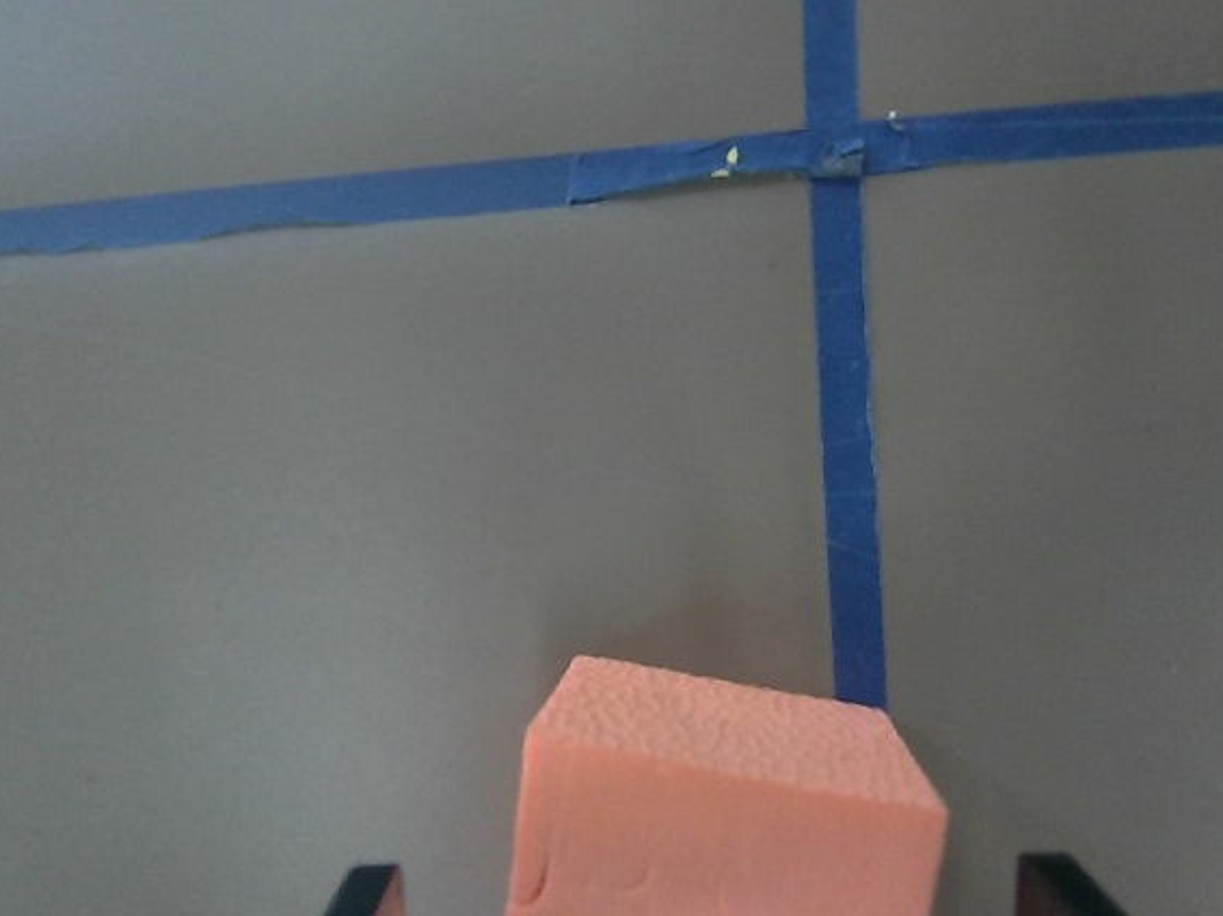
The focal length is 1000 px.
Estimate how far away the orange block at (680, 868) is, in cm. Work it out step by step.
Real span ≈ 5.5 cm
Opposite edges: (518, 844), (930, 906)
Apparent span = √((930 − 518)² + (906 − 844)²) = 417 px
Depth = focal length × real span / apparent span = 1000 × 5.5 / 417 = 13.2 cm
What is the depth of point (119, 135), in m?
0.197
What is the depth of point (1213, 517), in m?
0.185
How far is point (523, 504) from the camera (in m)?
0.194
